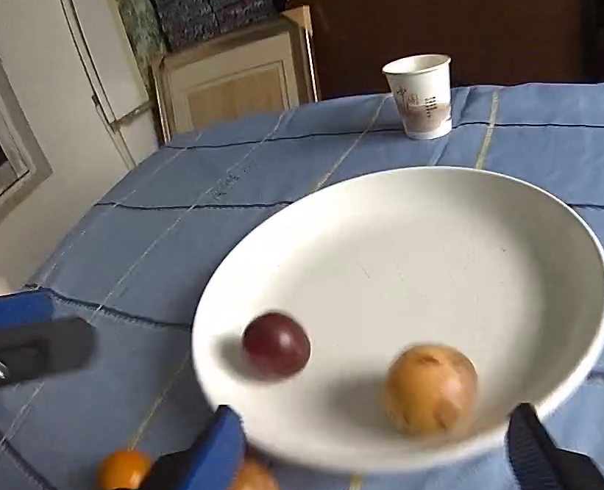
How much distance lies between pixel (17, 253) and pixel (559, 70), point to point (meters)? 1.668
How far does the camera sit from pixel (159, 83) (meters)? 1.570
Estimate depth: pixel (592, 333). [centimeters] 18.1
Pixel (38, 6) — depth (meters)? 1.181
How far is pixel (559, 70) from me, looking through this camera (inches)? 40.3
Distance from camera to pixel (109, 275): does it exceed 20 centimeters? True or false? true
